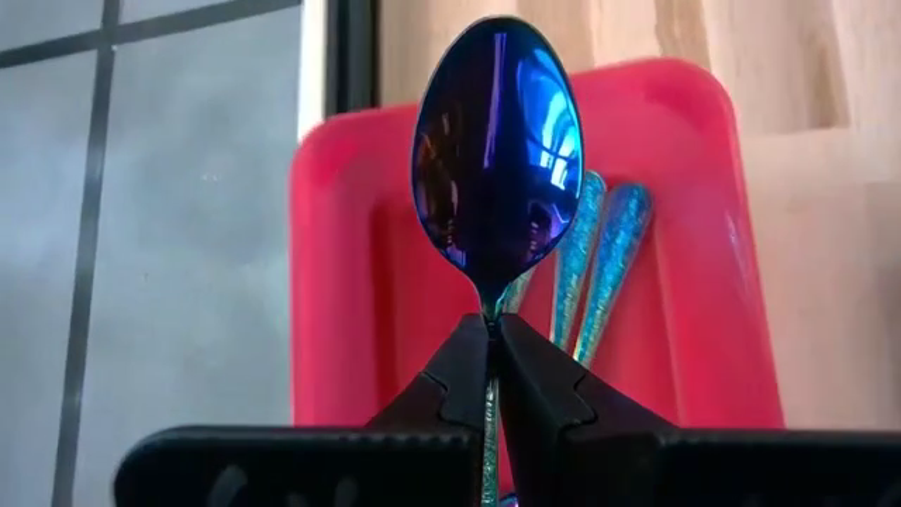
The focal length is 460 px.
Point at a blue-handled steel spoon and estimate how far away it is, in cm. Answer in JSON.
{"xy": [499, 157], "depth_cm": 9.5}
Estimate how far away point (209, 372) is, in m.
1.219
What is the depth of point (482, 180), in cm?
9.7
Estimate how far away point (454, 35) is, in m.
0.209
